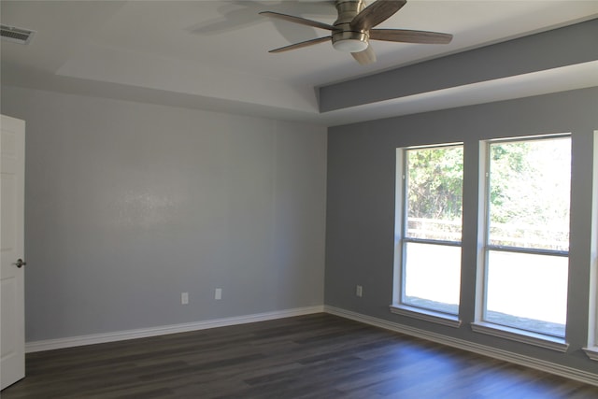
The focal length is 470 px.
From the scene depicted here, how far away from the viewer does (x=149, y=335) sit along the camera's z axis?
192 inches

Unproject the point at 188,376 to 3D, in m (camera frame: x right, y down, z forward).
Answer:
(-0.89, 1.42, 3.80)

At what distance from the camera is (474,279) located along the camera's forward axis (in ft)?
15.3

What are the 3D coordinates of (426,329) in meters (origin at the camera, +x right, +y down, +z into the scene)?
(1.37, 1.39, 5.06)

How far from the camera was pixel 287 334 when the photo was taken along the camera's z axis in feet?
16.8

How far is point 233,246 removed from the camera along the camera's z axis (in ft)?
18.0

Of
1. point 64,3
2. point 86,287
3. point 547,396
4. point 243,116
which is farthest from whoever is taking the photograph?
point 243,116

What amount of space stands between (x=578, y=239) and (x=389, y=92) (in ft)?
6.92

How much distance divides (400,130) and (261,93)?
1.65 metres

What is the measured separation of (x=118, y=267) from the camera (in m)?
4.73

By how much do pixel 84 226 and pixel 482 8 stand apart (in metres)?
3.89

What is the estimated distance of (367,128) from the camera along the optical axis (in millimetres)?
5766

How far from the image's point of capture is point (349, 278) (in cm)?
596

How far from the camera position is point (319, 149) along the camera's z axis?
6230mm

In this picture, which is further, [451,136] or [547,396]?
[451,136]

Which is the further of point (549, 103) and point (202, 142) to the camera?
point (202, 142)

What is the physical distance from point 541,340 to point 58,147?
4.70 metres

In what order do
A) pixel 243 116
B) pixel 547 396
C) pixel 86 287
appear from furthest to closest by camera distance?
pixel 243 116 → pixel 86 287 → pixel 547 396

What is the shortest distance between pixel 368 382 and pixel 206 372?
132cm

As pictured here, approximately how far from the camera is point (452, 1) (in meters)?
2.97

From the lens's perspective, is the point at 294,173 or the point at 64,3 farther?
the point at 294,173

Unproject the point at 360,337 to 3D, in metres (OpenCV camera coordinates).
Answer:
(0.65, 1.48, 5.04)

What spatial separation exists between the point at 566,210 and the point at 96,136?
14.4ft
